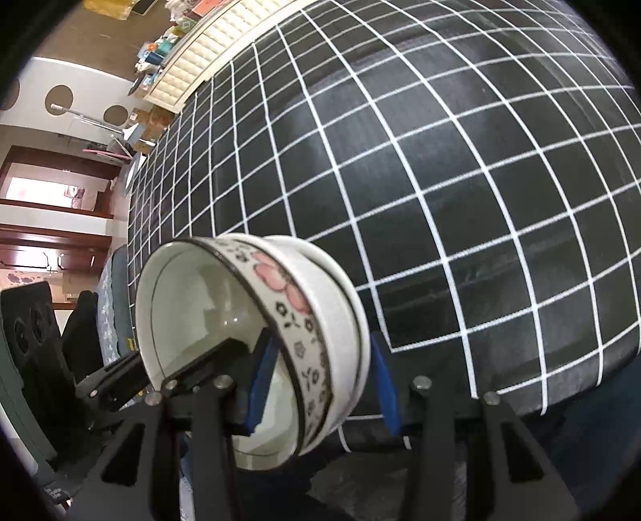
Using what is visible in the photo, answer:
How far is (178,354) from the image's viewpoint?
12.1cm

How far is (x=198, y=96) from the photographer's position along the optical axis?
1.088 ft

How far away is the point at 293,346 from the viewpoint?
0.241 feet

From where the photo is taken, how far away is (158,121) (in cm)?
125.5

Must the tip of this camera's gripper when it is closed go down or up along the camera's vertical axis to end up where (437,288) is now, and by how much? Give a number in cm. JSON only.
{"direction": "up", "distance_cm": 2.6}

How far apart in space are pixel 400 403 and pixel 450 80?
222 millimetres

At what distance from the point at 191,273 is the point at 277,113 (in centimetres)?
19.9

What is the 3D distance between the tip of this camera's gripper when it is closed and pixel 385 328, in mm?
49

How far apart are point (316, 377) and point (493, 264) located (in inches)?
4.82

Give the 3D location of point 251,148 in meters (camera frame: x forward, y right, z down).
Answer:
(0.232, -0.075, -0.132)

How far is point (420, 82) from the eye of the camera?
0.145 m

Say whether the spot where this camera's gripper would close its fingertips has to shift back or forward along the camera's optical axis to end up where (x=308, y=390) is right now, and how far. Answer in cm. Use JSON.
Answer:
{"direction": "back", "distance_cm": 5.5}

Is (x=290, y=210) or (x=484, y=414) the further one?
(x=290, y=210)

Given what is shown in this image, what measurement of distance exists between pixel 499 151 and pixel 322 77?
0.183 meters

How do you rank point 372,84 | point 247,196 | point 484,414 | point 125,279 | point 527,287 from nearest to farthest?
point 484,414 < point 527,287 < point 372,84 < point 247,196 < point 125,279

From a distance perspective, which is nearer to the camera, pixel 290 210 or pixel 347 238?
pixel 347 238

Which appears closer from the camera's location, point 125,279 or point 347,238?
point 347,238

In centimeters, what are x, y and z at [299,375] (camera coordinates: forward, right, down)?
(7.3, -0.7, 3.3)

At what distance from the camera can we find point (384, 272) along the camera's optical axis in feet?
0.522

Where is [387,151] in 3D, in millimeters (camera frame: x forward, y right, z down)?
(160, 48, -88)

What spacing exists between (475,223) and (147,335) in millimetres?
206

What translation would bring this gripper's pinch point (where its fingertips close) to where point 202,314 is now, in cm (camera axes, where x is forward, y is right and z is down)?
(0.2, -7.1, -1.2)

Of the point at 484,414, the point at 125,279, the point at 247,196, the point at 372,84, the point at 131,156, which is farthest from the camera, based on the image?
the point at 131,156

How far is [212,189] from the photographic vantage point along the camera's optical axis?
10.34 inches

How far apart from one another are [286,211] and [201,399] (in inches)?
6.57

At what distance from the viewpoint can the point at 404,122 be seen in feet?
0.503

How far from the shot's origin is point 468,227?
0.434 feet
